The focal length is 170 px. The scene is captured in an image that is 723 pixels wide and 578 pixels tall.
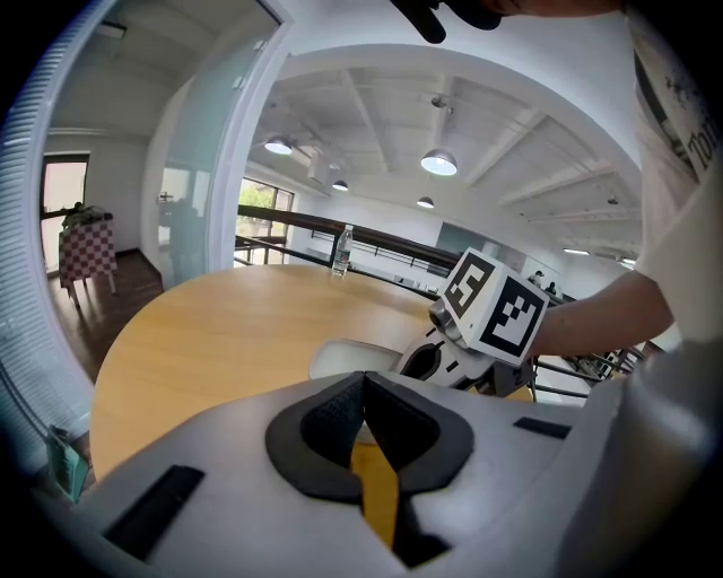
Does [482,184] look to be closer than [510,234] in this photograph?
Yes

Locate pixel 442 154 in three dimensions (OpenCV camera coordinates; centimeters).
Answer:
(101.8, -171.3, 173.9)

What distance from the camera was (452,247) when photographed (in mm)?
5579

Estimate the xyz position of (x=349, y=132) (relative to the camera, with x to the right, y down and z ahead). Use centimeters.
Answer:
(-31.7, -374.0, 326.7)

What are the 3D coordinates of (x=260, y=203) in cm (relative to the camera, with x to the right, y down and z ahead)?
(-308.0, -252.1, 438.0)

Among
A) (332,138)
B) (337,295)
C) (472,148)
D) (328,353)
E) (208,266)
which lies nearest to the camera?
(328,353)

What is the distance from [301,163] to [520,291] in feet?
16.819

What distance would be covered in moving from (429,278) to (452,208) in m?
2.536

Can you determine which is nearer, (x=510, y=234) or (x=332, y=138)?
(x=332, y=138)

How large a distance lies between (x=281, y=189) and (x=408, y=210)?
420.4 cm

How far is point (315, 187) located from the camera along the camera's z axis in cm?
512.7

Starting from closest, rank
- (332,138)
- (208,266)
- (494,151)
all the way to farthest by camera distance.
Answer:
(208,266), (494,151), (332,138)

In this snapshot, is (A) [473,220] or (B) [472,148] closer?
(B) [472,148]

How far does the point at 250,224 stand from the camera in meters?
4.295

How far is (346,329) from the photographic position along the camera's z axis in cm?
38.5

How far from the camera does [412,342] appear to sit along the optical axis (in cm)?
22.2

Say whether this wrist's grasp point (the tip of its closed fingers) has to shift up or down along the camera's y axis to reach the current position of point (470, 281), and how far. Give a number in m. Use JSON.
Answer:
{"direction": "up", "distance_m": 0.059}

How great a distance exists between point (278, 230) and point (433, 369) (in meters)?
6.369

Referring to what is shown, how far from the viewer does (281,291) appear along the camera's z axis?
47.3cm

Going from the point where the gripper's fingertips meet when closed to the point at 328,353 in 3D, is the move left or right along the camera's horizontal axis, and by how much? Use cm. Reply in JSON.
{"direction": "left", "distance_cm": 6.1}

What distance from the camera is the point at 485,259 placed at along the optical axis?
13.1 centimetres

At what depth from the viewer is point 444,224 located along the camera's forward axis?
17.650 feet

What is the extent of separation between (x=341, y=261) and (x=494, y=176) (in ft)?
18.284

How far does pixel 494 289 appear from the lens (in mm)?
108

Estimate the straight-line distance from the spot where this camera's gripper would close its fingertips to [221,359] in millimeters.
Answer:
258

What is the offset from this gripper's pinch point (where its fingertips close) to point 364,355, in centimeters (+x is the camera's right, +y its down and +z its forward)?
(-0.6, 5.5, 15.2)

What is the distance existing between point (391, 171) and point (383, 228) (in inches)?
78.57
